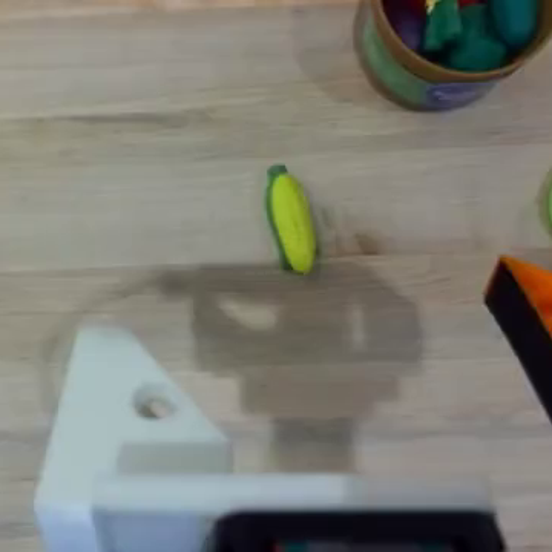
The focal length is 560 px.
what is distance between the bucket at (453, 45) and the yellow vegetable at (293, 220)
roughly 19.0 cm

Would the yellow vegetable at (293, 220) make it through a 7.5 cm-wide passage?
yes

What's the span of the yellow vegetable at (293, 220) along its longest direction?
About 9.6 cm.

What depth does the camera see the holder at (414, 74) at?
Maybe 45.2 cm.

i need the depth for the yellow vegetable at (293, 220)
I'd estimate 47.5 cm.

